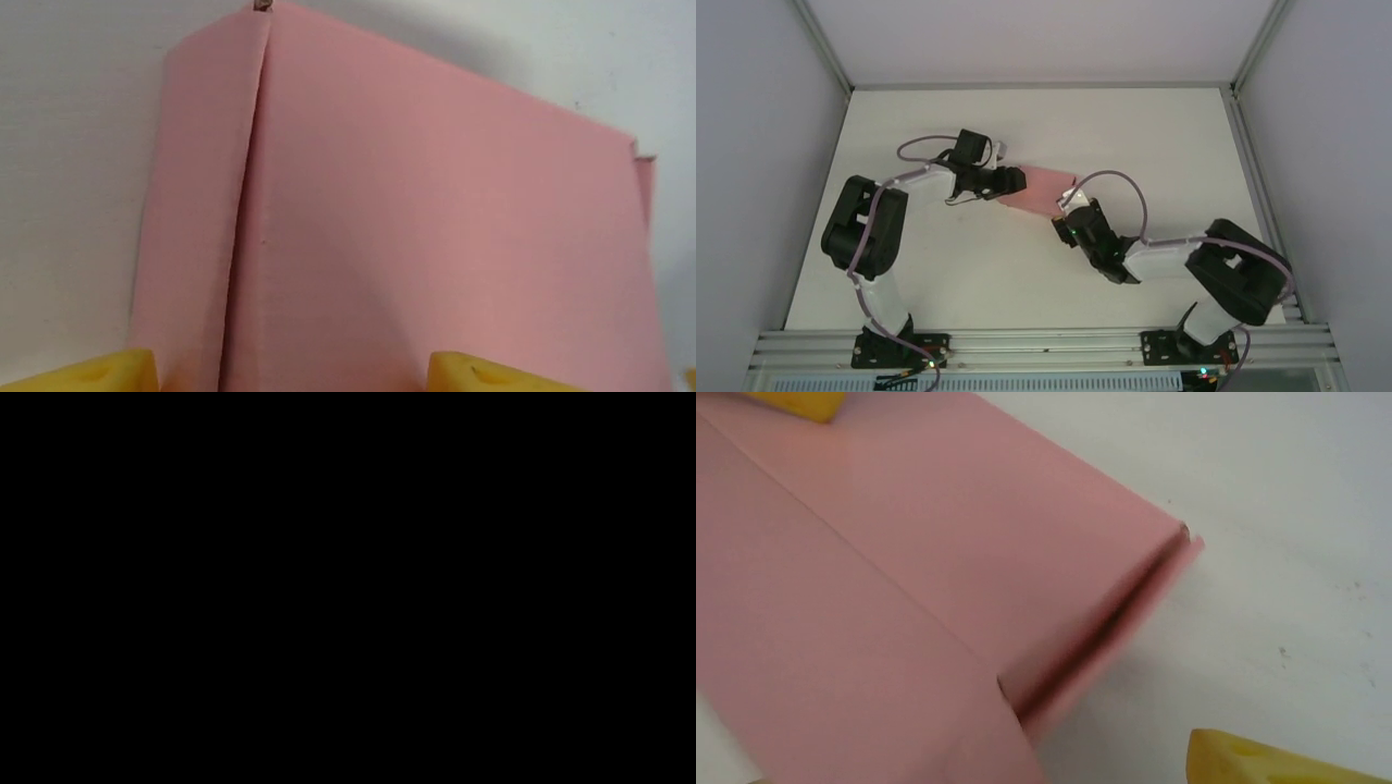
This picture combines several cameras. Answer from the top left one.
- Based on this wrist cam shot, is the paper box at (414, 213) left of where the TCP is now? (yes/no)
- No
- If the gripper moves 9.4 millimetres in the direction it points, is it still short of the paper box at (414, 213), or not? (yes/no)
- Yes
